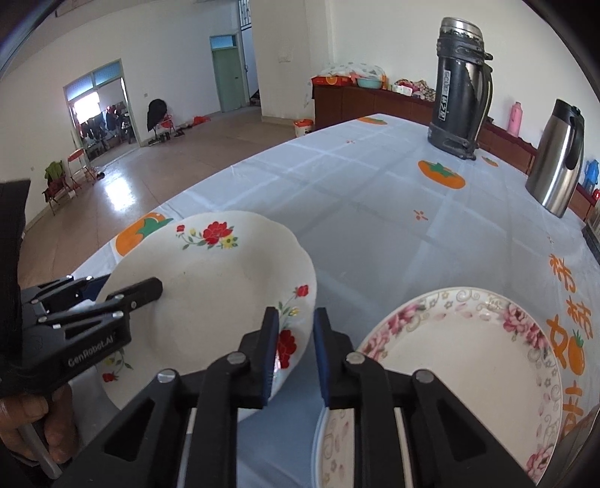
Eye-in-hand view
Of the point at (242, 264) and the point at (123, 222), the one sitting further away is the point at (123, 222).
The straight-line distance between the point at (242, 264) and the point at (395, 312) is 121 mm.
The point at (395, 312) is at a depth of 110 mm.
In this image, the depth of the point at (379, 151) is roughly 355 mm.
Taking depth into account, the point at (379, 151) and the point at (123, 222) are 2328 mm apart.
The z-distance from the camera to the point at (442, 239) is 198 mm.
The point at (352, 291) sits 166 mm from the camera.
